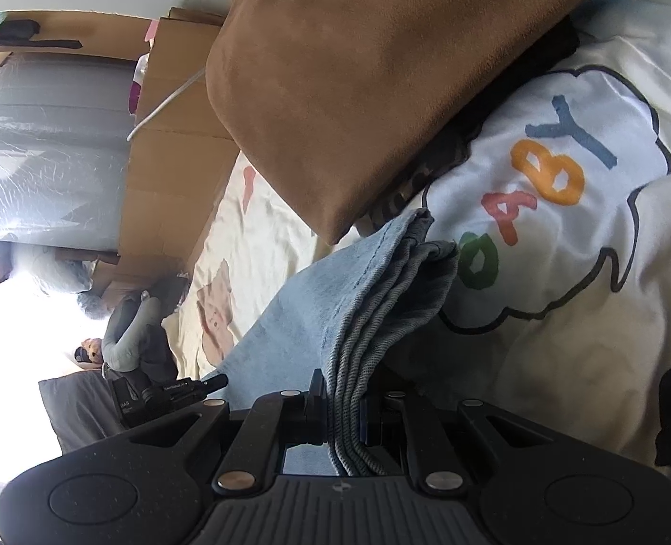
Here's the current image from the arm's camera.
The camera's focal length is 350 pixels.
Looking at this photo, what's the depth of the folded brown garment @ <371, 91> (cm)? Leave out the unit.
18.8

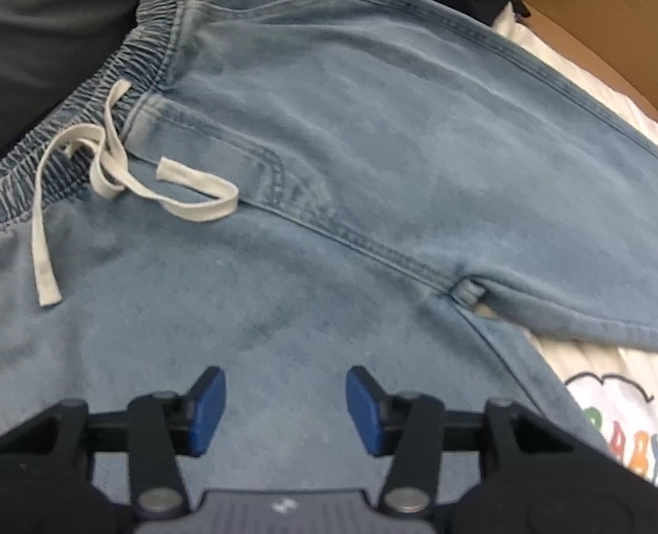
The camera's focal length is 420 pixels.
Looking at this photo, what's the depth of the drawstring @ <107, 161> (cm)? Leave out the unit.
20.1

